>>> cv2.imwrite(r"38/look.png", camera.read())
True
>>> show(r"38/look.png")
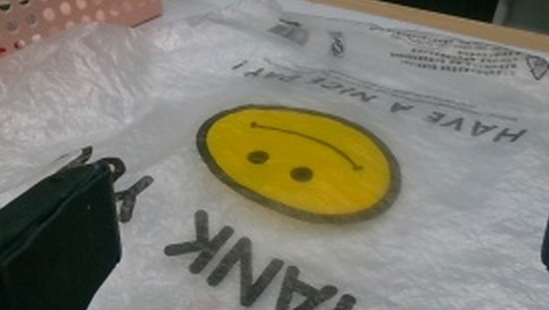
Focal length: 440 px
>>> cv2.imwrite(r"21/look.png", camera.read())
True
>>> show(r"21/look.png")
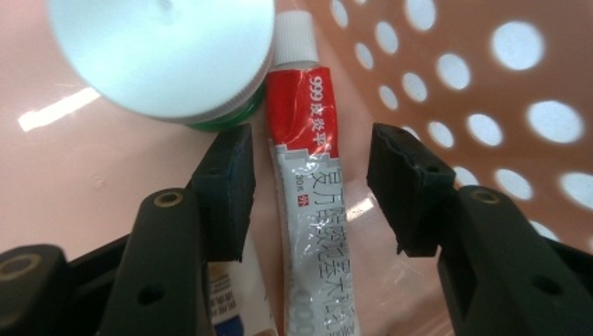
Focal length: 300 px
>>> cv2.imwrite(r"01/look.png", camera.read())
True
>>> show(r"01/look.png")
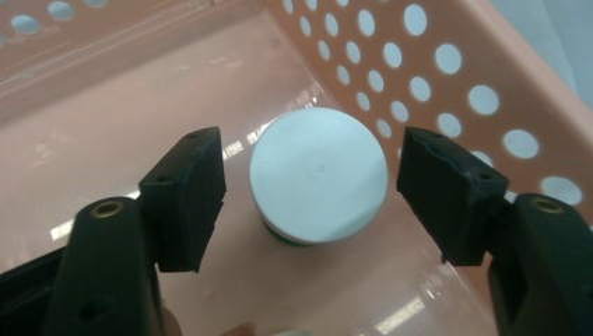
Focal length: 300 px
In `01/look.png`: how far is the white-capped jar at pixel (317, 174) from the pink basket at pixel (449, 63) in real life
0.049 m
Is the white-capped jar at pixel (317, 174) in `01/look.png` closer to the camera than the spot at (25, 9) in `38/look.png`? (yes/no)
Yes
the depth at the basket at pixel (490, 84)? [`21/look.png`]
0.060 m
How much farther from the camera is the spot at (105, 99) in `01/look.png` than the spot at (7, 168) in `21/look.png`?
0.040 m
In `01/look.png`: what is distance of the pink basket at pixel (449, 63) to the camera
0.085 m
